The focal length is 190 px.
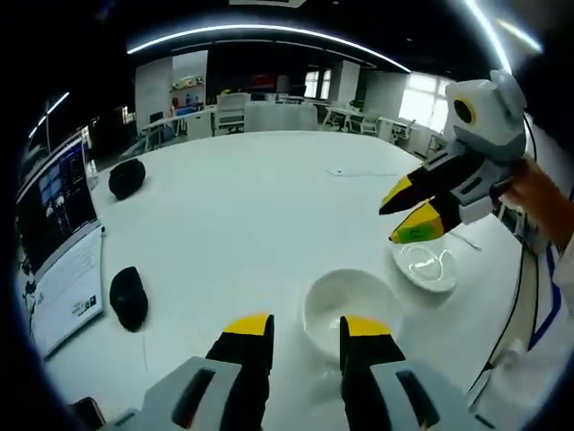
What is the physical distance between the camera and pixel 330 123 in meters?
4.028

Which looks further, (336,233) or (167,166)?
(167,166)

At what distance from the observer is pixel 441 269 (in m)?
0.267

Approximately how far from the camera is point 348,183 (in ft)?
1.598

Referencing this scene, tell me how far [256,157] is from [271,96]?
496.5cm

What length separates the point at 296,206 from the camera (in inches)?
14.90

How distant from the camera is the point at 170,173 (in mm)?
468

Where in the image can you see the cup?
[350,310]

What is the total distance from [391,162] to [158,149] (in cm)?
111.7

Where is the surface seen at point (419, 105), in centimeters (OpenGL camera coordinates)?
(317.1, 337.6, -355.4)

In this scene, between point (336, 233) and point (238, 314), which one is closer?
point (238, 314)

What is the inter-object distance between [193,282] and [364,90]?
23.529ft

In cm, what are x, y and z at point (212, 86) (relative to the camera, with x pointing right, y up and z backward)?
(-232.0, 370.5, -341.8)

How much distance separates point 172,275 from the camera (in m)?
0.224

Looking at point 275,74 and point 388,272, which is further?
point 275,74

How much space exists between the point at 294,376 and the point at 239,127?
3.019m

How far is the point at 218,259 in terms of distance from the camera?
0.258 m

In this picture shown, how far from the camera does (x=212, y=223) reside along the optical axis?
31.7cm
